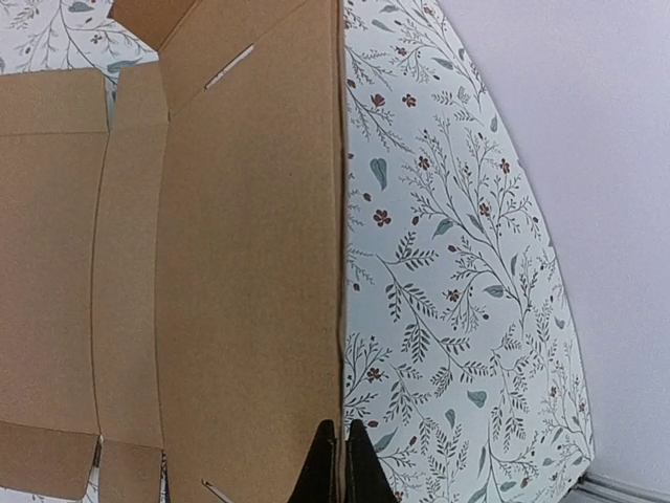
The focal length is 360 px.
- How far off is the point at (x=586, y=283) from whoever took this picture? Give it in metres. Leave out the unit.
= 0.380
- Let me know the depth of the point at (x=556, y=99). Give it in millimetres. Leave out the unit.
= 334
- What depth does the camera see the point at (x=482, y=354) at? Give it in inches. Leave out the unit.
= 13.7
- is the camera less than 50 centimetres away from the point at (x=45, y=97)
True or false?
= true
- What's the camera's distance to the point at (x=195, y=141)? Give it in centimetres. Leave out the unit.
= 21.0
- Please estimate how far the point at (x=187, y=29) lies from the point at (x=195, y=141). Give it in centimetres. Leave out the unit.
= 9.5
